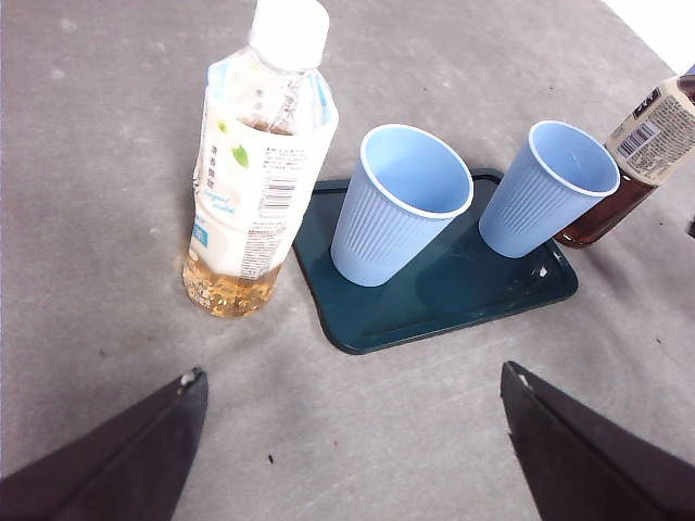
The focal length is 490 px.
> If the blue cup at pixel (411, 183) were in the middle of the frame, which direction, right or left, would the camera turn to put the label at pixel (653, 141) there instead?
Right
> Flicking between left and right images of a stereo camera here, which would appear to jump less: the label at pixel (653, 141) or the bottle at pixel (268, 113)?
The label
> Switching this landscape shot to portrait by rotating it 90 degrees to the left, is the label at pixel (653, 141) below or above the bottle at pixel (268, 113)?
Above
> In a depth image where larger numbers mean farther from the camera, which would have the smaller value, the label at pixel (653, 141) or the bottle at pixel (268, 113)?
The bottle
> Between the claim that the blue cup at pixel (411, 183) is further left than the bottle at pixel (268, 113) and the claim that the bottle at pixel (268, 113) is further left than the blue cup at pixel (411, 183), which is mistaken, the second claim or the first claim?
The first claim
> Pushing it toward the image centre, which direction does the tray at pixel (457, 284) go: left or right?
Left
